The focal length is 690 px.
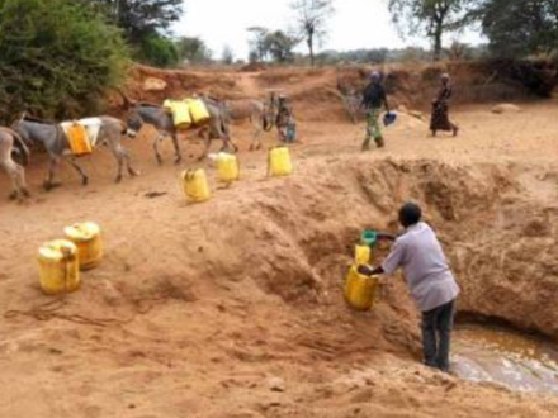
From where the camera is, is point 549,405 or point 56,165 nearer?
point 549,405

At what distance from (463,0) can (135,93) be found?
1217 cm

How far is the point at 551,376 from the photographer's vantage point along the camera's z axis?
7398 millimetres

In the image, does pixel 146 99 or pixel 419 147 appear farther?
pixel 146 99

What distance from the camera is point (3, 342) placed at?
5520 mm

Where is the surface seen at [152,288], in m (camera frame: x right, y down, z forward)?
(-1.22, 0.77, 6.66)

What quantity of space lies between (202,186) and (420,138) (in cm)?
650

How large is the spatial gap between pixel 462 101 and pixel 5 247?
16939mm

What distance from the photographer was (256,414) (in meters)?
4.64

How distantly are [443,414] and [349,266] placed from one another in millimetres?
3940

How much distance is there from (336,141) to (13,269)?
877 centimetres

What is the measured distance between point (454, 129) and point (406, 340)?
7.40 meters

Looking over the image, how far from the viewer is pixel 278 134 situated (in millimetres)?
15375

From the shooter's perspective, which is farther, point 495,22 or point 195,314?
point 495,22

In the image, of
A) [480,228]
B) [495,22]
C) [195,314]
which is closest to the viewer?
[195,314]

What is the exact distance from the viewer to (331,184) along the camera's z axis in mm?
9246

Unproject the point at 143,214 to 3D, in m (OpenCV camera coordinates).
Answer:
(-1.63, 0.07, 8.32)

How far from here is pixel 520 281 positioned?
8819mm

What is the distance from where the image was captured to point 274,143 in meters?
14.7

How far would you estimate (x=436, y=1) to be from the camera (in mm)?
23143

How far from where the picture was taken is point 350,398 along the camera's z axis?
4.77 meters

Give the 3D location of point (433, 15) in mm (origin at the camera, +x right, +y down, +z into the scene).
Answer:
(5663, -7107, 25234)

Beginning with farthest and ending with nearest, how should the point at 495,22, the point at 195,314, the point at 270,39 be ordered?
the point at 270,39
the point at 495,22
the point at 195,314
